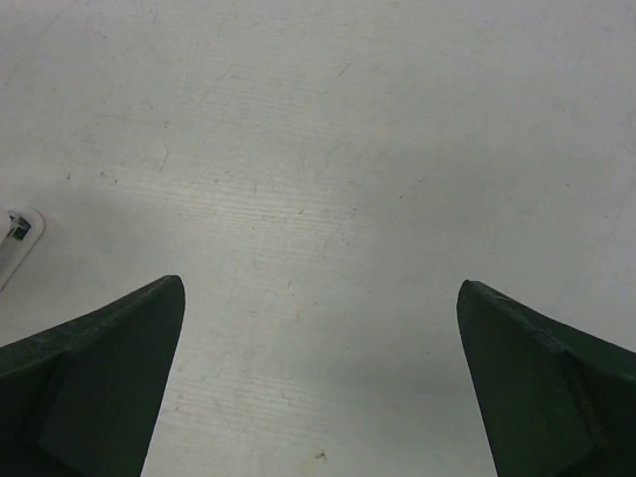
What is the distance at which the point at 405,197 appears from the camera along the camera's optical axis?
321mm

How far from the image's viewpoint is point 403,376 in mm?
312

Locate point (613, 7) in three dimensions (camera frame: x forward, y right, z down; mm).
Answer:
(329, 220, -172)

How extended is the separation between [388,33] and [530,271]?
199mm

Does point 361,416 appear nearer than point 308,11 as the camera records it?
Yes

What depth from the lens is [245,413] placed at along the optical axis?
313mm

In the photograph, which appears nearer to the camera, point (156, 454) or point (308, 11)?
point (156, 454)

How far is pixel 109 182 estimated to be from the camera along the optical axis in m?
0.326

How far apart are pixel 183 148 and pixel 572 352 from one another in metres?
0.294

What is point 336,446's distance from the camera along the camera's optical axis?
310mm

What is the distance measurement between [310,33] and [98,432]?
1.001ft

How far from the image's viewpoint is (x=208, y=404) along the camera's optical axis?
0.314m

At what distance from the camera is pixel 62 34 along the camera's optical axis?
1.096 feet

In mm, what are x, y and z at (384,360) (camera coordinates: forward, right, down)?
(313, 45, 83)

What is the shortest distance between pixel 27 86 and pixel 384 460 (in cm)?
36.4

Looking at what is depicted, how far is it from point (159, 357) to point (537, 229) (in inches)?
10.93

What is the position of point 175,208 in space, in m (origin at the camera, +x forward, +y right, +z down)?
(0.324, -0.100, -0.021)

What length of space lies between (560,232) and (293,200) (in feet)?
0.622

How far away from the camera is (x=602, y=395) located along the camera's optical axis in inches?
2.81

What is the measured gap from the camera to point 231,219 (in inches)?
12.68
